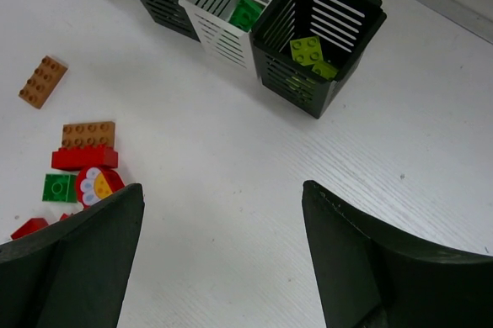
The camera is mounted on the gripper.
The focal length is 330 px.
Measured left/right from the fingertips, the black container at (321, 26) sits 10 centimetres to the right.
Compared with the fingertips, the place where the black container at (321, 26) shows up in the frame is higher.
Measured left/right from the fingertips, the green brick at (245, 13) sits 2 centimetres to the right.
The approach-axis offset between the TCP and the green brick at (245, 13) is 25 centimetres.
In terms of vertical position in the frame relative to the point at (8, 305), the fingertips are further up.
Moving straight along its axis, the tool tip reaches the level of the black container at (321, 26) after 23 centimetres.
